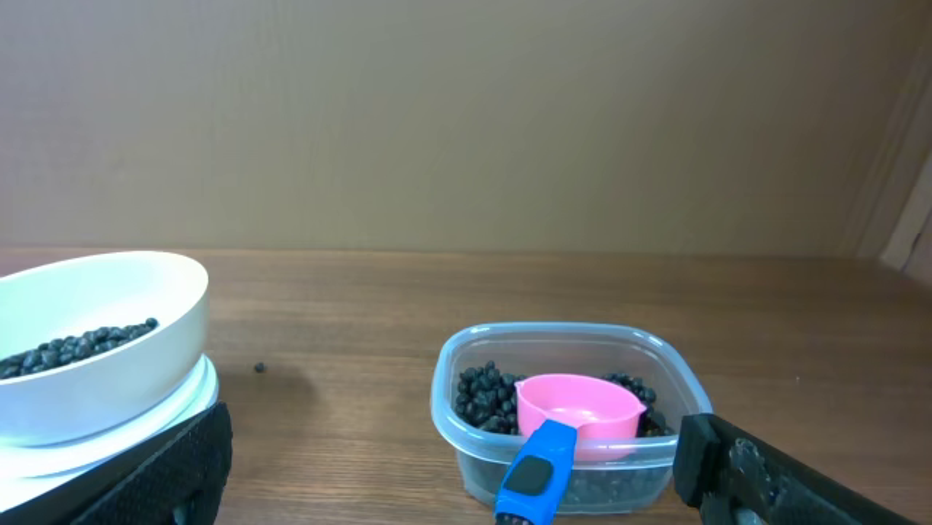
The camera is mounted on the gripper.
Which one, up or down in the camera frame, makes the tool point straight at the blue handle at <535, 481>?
down
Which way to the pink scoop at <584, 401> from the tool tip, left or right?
right
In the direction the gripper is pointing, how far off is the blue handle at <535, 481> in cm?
6.7
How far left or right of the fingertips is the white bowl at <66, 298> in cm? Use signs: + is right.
-31.2
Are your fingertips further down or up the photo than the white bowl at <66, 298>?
down
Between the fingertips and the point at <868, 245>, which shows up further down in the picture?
the fingertips
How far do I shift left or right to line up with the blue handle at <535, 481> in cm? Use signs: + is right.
3.0
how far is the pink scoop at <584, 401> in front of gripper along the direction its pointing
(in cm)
17.3
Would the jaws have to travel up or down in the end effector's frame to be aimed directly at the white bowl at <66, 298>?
down
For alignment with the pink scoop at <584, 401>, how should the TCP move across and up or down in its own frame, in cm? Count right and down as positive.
(8.0, 14.1)
